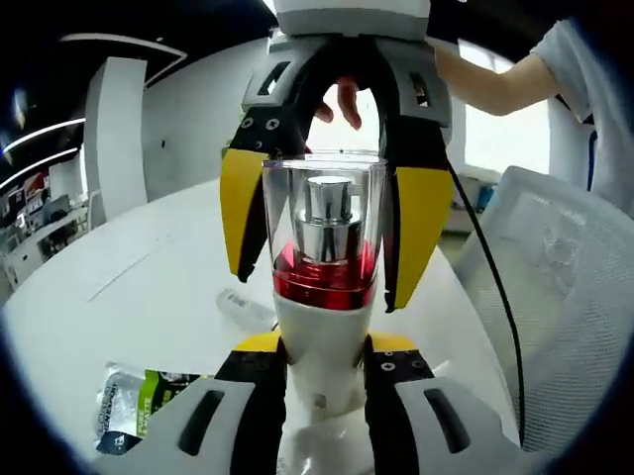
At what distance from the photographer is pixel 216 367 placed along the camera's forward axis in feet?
0.477

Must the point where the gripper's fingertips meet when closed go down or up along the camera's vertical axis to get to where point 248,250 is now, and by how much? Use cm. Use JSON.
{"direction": "up", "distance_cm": 4.5}

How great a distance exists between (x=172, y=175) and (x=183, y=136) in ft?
2.048

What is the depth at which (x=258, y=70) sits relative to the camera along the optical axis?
2.99 inches

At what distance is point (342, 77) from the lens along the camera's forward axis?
0.321 feet

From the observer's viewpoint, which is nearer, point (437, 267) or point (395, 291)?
point (395, 291)

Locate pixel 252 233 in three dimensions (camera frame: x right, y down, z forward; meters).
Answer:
(-0.024, -0.001, 0.072)

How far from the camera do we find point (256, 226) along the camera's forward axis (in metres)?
0.073

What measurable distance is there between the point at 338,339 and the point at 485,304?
26.3 cm

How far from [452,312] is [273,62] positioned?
0.945 feet

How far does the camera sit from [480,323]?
7.06 inches

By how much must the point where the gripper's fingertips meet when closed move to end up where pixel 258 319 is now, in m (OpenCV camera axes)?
(-0.065, 0.038, 0.082)

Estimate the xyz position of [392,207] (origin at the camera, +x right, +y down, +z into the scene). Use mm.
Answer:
(22, -9, 62)

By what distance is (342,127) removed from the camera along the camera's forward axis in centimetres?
216.3

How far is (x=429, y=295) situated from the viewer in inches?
9.40

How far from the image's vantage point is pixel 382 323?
0.205 m

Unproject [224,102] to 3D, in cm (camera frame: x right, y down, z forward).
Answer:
(-124.4, -174.3, 207.9)

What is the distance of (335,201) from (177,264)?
360mm

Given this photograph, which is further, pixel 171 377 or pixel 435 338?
pixel 435 338

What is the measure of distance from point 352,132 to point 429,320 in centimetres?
237.9

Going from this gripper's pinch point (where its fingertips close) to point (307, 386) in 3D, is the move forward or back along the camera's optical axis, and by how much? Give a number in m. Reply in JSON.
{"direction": "back", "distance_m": 0.034}

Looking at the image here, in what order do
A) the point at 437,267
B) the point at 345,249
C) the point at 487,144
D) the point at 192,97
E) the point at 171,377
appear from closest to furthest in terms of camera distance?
the point at 345,249 < the point at 171,377 < the point at 437,267 < the point at 487,144 < the point at 192,97

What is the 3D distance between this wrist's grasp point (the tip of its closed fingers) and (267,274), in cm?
18.3

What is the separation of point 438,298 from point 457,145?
2536mm

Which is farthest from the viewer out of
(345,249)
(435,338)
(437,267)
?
(437,267)

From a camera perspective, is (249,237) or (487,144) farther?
(487,144)

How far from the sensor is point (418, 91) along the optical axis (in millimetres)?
70
